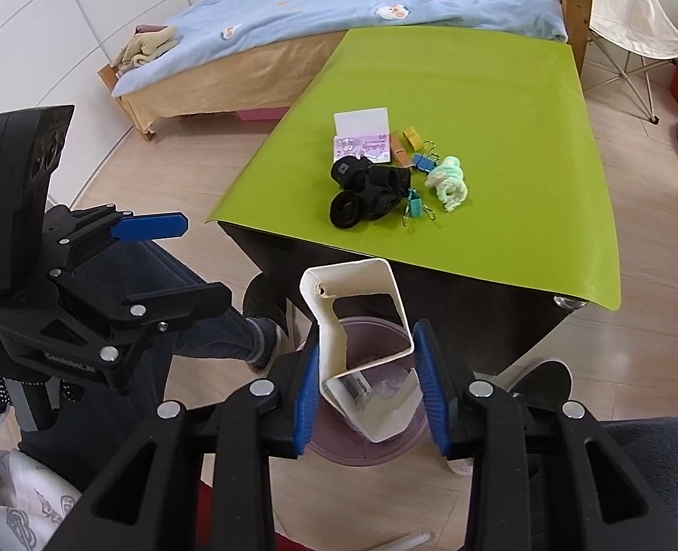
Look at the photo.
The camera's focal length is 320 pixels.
Q1. i need the depth for the spot at column 413, row 68
Give it in millimetres.
A1. 424

Q2. Could you estimate how far the spot at column 416, row 154 is from the camera in millimetres?
A2. 311

Q3. What is the depth separation between the spot at column 172, row 381 and the spot at column 180, row 244, the farther of the two in millimetres?
A3. 246

